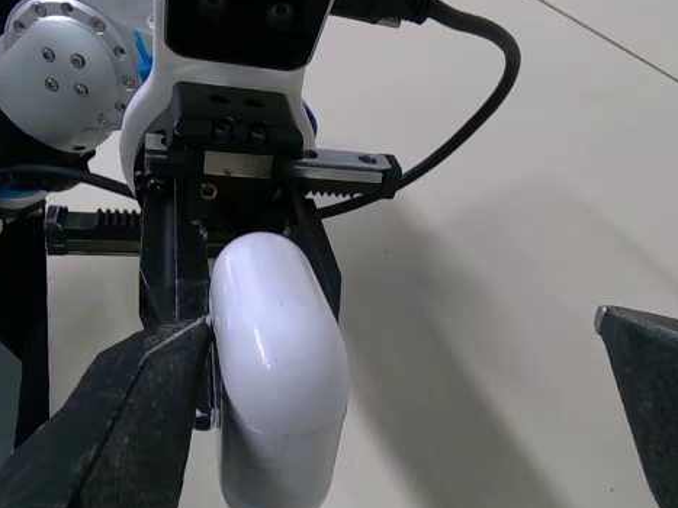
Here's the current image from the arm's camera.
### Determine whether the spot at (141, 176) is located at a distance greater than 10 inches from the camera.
No

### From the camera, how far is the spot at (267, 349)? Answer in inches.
About 3.3 inches from the camera.

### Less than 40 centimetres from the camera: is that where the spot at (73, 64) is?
Yes

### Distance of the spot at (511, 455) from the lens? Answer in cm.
Maybe 20.9 centimetres.

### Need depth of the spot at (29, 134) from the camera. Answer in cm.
I'd estimate 24.9 centimetres.

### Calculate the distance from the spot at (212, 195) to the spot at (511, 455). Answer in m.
roughly 0.144 metres

